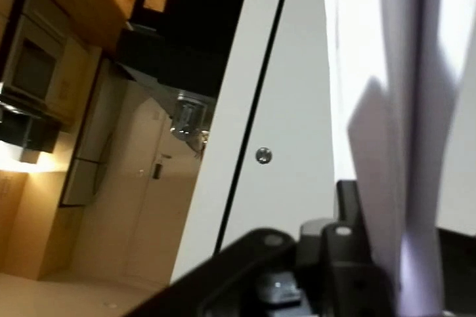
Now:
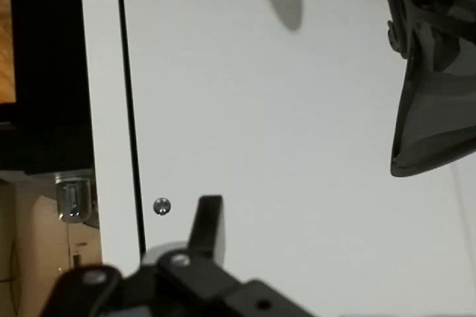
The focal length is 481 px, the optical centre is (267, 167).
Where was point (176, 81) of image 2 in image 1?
[318, 44]
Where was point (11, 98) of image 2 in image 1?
[159, 8]
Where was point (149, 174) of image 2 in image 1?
[262, 123]
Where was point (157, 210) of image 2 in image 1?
[258, 157]
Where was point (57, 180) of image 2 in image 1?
[180, 96]
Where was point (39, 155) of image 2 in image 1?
[174, 69]
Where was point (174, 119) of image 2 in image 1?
[302, 80]
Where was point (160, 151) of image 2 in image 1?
[279, 105]
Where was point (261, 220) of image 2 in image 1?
hidden
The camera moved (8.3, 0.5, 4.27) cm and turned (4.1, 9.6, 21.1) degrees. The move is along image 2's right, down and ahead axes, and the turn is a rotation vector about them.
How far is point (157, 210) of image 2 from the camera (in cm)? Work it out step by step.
In image 1: (258, 157)
Lens distortion: small
Corrected for the turn = (258, 157) rotated by (-4.1, -9.6, -21.1) degrees = (181, 210)
Disparity in x = 181 − 157 = 24 px
Pixels from centre = 181 − 267 = -86 px
Depth = (focal length × move right − pixels from centre × move ahead) / disparity = (481 × 8.3 − (-86) × 4.27) / 24 = (3992.3 − (-367.22)) / 24 = 4359.52 / 24 = 181.6 cm
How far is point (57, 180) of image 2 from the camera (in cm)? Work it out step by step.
In image 1: (180, 96)
Lens distortion: small
Corrected for the turn = (180, 96) rotated by (-4.1, -9.6, -21.1) degrees = (81, 180)
Disparity in x = 81 − 57 = 24 px
Pixels from centre = 81 − 267 = -186 px
Depth = (focal length × move right − pixels from centre × move ahead) / disparity = (481 × 8.3 − (-186) × 4.27) / 24 = (3992.3 − (-794.22)) / 24 = 4786.52 / 24 = 199.4 cm
